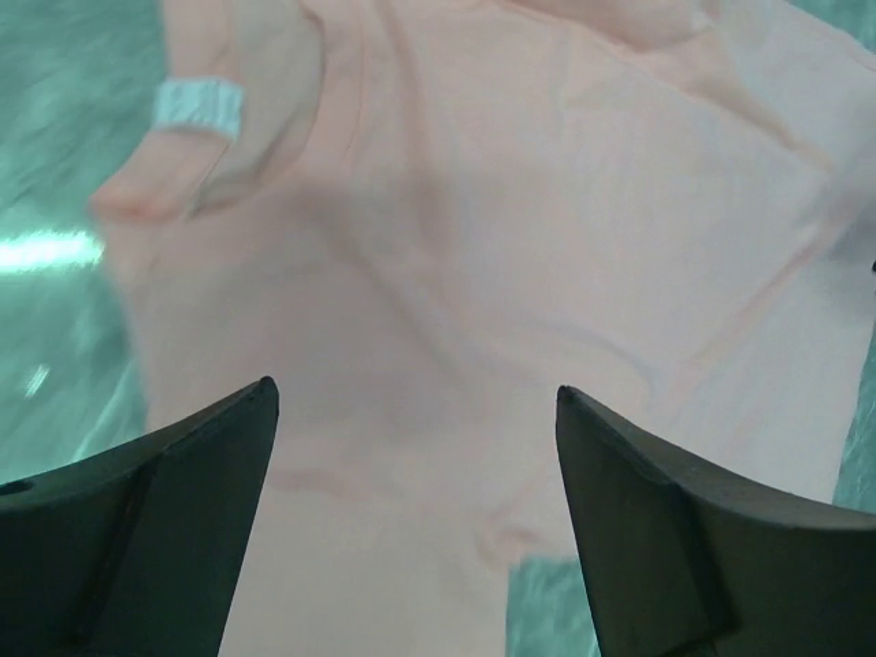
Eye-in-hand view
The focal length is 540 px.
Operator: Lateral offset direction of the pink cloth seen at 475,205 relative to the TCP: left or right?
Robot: right
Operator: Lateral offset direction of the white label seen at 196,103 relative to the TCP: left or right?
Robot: left
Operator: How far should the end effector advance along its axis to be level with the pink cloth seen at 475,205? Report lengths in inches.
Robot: 6.5 in
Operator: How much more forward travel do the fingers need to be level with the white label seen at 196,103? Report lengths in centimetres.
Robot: 14.0 cm
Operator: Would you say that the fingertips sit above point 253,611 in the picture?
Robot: yes
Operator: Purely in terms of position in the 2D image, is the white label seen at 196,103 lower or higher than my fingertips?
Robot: higher
